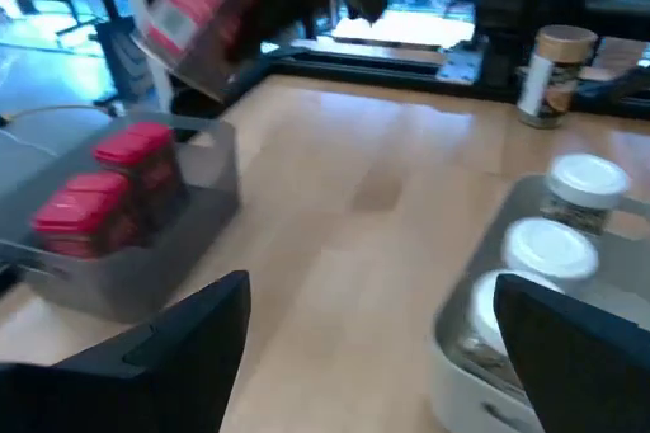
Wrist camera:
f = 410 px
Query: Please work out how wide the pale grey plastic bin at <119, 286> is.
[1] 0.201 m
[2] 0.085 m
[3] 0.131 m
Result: 1
